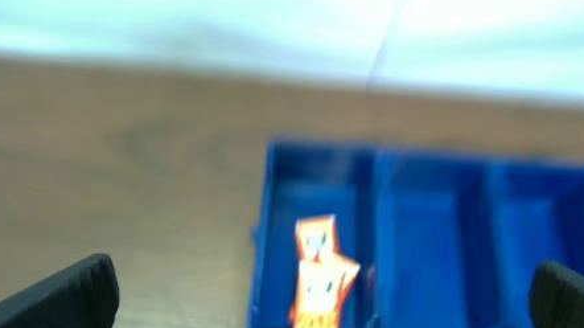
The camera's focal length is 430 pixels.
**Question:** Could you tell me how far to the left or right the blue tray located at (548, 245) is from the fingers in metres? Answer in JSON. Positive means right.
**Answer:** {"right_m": 0.218}

